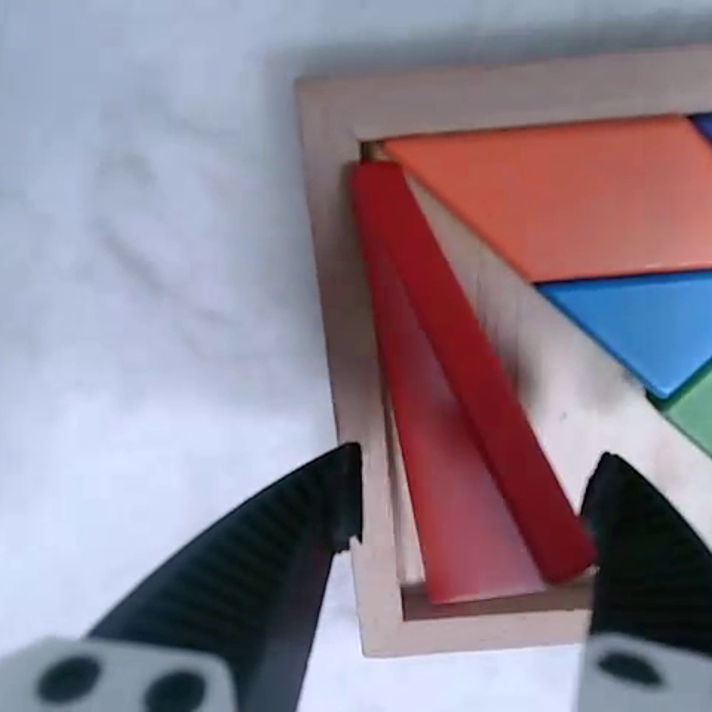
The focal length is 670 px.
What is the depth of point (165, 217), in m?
0.123
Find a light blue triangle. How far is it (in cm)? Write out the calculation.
Pixel: (662, 325)
Endpoints: (672, 273), (680, 384)
Apparent size = sqrt((680 - 672)**2 + (384 - 273)**2) = 111 px
Physical size ~ 2.2 cm
Distance from the camera = focal length * physical size / apparent size = 670 * 2.2 / 111 = 13.3 cm
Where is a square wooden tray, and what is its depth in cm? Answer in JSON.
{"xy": [586, 408], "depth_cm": 13.9}
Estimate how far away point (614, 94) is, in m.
0.113
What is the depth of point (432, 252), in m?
0.110
